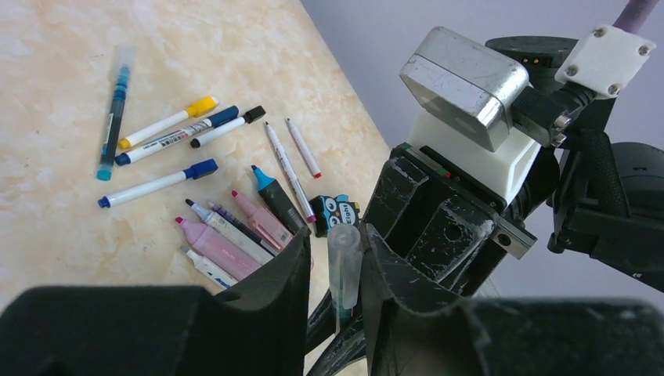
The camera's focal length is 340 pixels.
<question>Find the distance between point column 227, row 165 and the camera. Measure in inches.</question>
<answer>14.0 inches</answer>
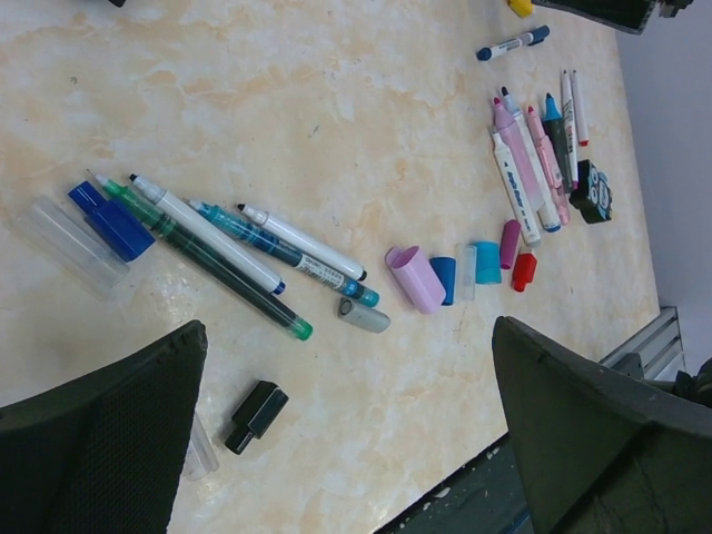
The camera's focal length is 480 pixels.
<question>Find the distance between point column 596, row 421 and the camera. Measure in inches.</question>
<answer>3.4 inches</answer>
